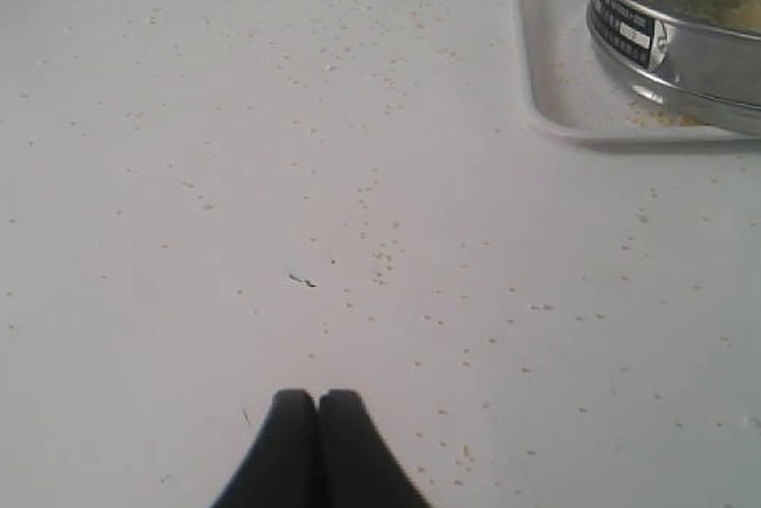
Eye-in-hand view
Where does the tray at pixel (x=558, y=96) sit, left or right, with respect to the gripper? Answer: Relative to the end effector, the tray at pixel (x=558, y=96) falls on the right.
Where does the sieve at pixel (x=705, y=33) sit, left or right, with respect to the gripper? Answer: Relative to the end effector, the sieve at pixel (x=705, y=33) falls on the right.
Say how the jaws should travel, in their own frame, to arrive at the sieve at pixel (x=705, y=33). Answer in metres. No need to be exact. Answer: The fingertips will meet the sieve at pixel (x=705, y=33) after a gripper-frame move of 0.17 metres right, 0.04 metres up and 0.24 metres forward.
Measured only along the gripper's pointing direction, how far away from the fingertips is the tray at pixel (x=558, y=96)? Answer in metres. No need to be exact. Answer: In the gripper's forward direction, the gap from the tips to the tray at pixel (x=558, y=96) measures 0.31 metres.
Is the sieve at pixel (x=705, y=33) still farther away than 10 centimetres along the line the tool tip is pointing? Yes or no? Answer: Yes.
